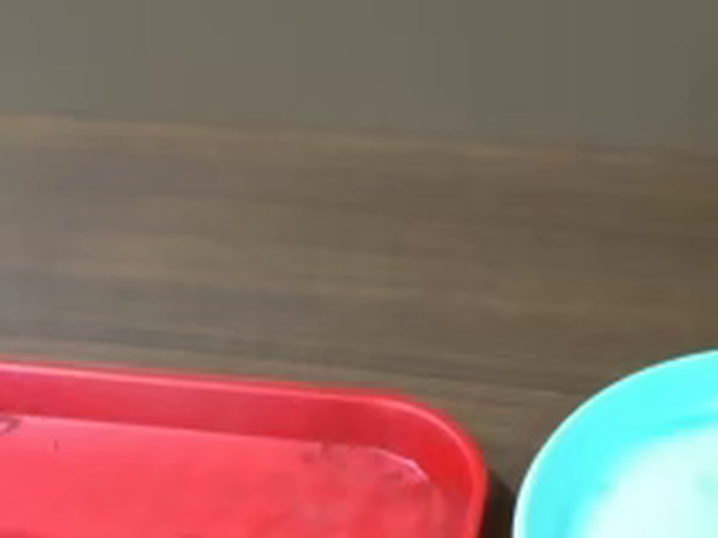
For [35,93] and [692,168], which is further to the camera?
[35,93]

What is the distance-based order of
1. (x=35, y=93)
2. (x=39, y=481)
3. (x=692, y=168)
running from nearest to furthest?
1. (x=39, y=481)
2. (x=692, y=168)
3. (x=35, y=93)

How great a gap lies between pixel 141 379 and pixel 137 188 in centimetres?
20.0

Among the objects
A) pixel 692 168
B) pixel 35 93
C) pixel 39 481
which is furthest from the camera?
pixel 35 93

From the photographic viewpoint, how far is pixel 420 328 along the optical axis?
472 millimetres

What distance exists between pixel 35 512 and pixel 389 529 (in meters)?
0.118

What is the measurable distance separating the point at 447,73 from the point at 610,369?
0.243 metres

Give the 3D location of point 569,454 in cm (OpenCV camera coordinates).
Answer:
(7.0, 6.1, 36.4)

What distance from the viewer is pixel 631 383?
383 mm

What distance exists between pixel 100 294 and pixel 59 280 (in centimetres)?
2.5

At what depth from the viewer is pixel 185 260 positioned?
53.6cm

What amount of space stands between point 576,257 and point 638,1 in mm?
154

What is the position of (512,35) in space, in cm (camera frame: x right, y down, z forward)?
(8.6, -12.9, 59.9)

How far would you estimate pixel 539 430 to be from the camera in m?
0.407

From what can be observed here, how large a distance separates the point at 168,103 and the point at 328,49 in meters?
0.111

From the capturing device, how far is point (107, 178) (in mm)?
623

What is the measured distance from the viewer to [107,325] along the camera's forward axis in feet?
1.617

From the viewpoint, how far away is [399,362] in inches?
17.85

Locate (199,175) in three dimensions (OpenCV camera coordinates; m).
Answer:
(-0.085, -0.052, 0.620)

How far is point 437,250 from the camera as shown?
1.740ft

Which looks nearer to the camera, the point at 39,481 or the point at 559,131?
the point at 39,481

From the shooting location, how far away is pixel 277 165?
0.623 metres
